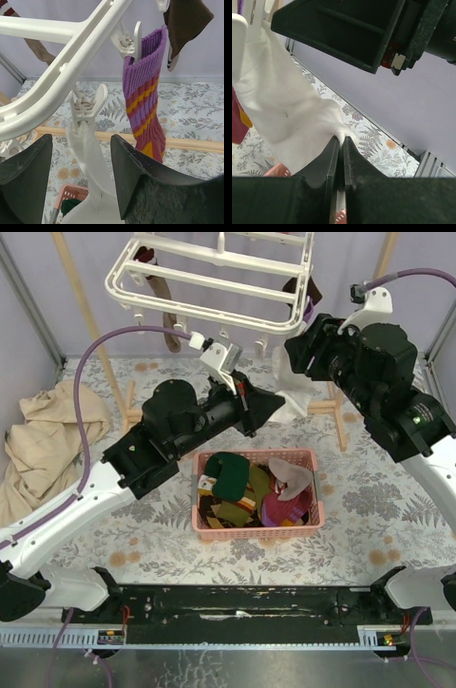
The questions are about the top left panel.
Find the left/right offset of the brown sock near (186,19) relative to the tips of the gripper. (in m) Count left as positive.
-0.149
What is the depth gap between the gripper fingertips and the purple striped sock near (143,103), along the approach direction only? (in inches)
2.6
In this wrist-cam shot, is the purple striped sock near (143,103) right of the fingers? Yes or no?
Yes.
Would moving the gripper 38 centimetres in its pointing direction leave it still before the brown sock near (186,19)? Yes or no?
No.
